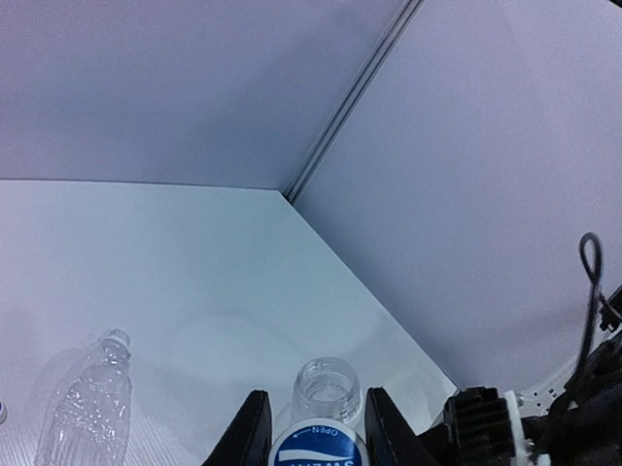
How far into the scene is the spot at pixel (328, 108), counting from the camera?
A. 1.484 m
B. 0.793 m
B
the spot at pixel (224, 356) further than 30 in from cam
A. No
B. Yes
A
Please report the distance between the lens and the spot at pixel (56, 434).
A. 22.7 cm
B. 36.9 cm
A
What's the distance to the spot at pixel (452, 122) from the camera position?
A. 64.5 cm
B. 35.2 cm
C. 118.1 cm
A
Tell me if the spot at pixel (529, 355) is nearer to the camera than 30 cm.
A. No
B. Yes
A
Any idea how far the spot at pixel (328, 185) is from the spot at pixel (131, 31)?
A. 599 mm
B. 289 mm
A
